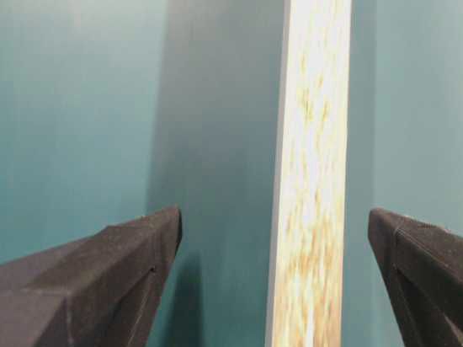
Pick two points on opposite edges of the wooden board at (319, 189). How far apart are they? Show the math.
Actual span: about 1.7 cm
Endpoints: (279, 188), (344, 190)
Apparent span = sqrt((344 - 279)^2 + (190 - 188)^2) = 65 px
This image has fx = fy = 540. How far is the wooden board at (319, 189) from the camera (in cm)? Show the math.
Distance = focal length * actual span / apparent span = 540 * 1.7 / 65 = 14.1 cm
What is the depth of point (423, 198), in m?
0.188
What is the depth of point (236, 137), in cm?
18.9
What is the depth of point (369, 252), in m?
0.184
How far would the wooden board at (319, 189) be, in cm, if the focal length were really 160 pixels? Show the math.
Distance = focal length * actual span / apparent span = 160 * 1.7 / 65 = 4.2 cm
